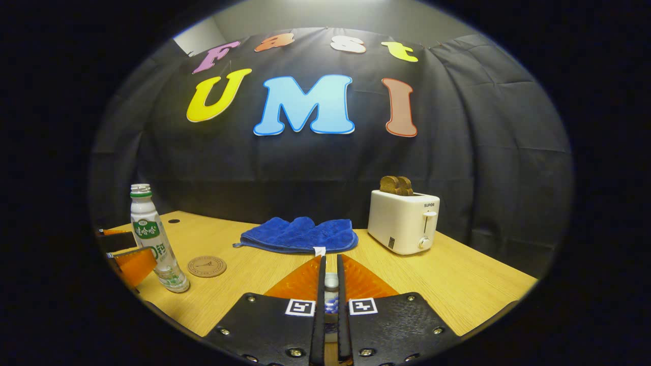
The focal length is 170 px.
Q: Which one's further back, pixel x=416, y=211 or pixel x=436, y=97?
1. pixel x=416, y=211
2. pixel x=436, y=97
A: 2
Q: Is pixel x=318, y=206 less than 0.32 meters away from where the picture was taken?
1. No
2. Yes
A: 1
Q: Pixel x=330, y=164 and pixel x=386, y=226: which one is nearer to the camera?
1. pixel x=330, y=164
2. pixel x=386, y=226
A: 2
Q: Estimate the distance from the camera to pixel x=342, y=178.
1. 1.212 meters
2. 0.297 meters
3. 0.600 meters
A: 3
Q: How far off is pixel x=386, y=226 from pixel x=318, y=206?
1. 0.146 meters
2. 0.503 meters
3. 0.271 meters
A: 3
Q: What is the distance between the camera and pixel x=262, y=217?
1. 1.147 meters
2. 0.587 meters
3. 2.243 meters
4. 4.385 meters
A: 2
